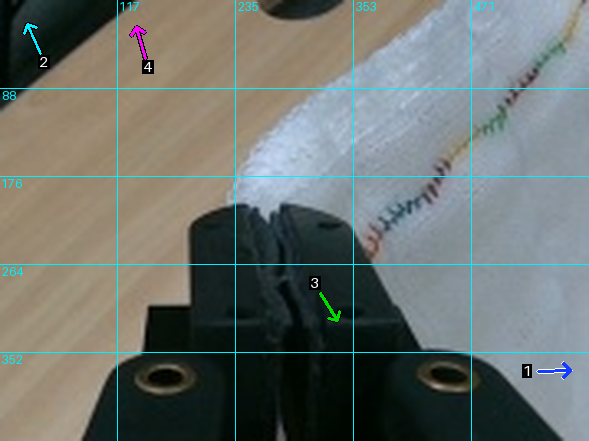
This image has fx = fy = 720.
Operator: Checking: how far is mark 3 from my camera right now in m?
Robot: 0.079 m.
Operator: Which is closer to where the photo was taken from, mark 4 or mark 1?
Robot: Mark 1.
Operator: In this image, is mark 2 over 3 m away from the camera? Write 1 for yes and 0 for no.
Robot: 0
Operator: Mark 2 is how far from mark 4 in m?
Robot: 1.304 m.
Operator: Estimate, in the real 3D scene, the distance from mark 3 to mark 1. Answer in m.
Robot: 0.132 m.
